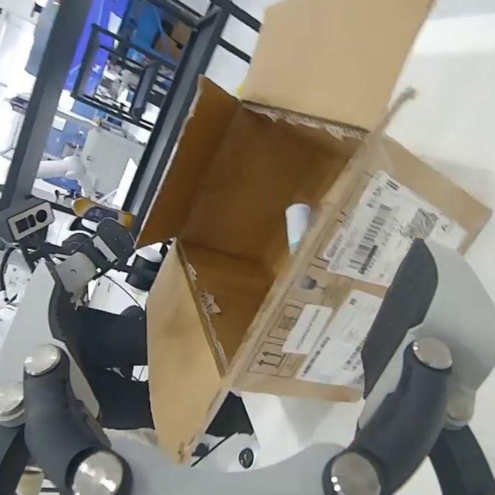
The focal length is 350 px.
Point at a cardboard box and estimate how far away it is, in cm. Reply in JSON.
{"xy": [239, 315], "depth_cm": 40.0}
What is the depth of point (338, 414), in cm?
38.3
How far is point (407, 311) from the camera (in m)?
0.084
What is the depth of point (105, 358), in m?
0.948
